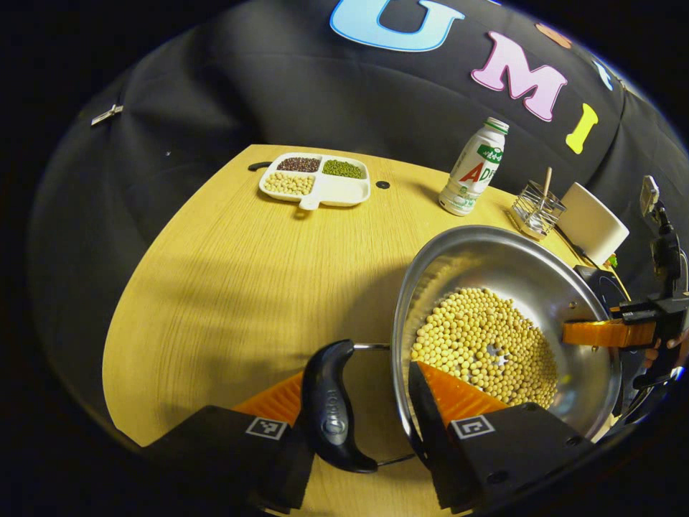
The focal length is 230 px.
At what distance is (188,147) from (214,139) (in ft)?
0.25

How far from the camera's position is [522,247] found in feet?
0.64

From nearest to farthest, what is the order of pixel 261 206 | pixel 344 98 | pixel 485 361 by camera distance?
1. pixel 485 361
2. pixel 261 206
3. pixel 344 98

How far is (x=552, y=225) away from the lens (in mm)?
319

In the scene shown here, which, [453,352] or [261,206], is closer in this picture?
[453,352]

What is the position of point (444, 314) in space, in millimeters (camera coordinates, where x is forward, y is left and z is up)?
(199, -95, -61)

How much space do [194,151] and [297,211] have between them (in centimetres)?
41.6

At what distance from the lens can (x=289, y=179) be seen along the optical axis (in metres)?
0.30

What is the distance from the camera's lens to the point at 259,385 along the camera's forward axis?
132 millimetres

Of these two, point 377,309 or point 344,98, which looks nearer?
point 377,309

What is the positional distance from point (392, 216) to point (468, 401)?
0.27 meters

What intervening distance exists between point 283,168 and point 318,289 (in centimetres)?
23.1

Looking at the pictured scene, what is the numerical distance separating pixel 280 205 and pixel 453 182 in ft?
0.88

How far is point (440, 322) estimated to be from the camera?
0.631 ft

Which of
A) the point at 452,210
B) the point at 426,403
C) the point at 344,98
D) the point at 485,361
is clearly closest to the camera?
the point at 426,403

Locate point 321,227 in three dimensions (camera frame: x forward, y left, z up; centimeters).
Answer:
(26.4, 2.7, 4.0)

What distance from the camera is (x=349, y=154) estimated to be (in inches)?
18.40

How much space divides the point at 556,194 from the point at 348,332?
892 millimetres

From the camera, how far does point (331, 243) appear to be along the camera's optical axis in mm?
248

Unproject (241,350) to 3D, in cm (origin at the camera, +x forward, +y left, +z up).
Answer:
(14.8, 7.9, -7.7)

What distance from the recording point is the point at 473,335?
186 millimetres

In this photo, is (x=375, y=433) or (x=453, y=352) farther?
(x=453, y=352)

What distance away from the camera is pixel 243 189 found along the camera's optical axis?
11.59 inches
